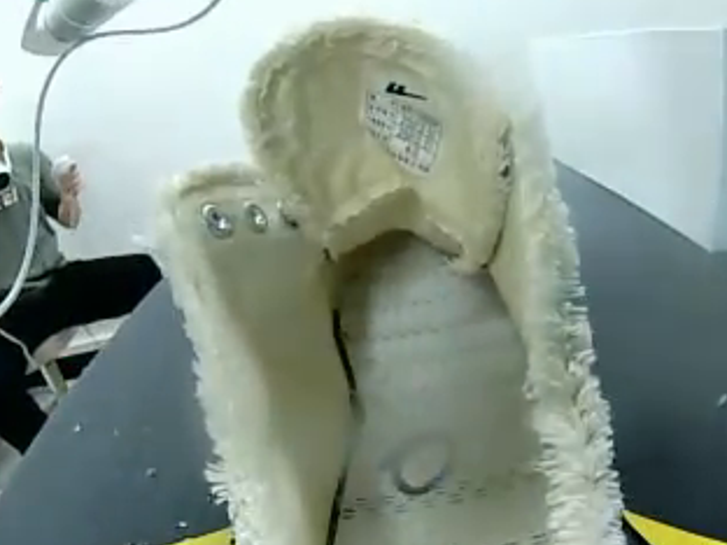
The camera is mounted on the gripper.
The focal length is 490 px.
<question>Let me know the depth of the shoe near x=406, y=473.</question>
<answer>approx. 12.9 cm</answer>
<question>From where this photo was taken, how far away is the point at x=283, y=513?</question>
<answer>approx. 9.0 cm</answer>
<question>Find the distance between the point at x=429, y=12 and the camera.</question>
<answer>approx. 132.4 cm</answer>
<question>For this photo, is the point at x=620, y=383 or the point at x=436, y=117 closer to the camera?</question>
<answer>the point at x=436, y=117</answer>
